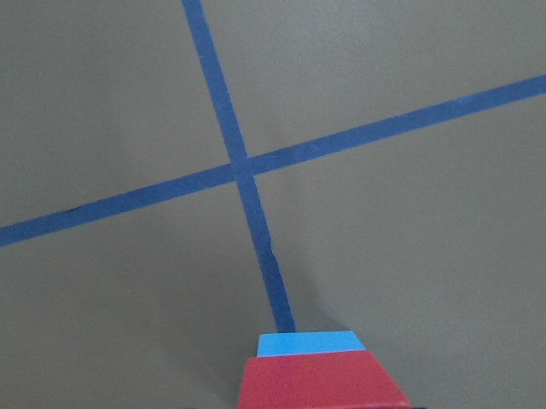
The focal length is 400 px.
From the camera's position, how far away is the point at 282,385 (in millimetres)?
136

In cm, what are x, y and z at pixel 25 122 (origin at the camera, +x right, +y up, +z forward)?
(-13.6, 4.6, 21.7)

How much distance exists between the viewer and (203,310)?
0.213 metres

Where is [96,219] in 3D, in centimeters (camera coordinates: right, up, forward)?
(-9.6, -0.7, 21.5)

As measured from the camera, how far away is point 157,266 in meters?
0.214

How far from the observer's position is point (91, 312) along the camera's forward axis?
0.700 ft

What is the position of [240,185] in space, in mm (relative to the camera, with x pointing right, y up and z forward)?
(-18, 11, 215)

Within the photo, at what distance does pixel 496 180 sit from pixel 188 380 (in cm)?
19.8

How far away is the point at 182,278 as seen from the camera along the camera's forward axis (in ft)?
0.700

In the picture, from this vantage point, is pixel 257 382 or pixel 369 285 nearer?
pixel 257 382

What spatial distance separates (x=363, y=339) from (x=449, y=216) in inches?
3.18

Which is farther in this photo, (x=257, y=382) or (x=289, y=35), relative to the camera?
(x=289, y=35)

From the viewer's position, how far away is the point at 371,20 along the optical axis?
21.7 cm

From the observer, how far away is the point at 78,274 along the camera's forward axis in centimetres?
21.4

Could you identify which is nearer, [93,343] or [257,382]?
[257,382]

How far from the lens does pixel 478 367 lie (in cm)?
21.1

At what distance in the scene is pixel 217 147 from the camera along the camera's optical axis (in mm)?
216

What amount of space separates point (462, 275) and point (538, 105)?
4.03 inches

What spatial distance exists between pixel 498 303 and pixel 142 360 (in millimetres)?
193

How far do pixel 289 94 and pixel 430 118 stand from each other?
78 mm

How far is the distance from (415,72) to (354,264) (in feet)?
0.362
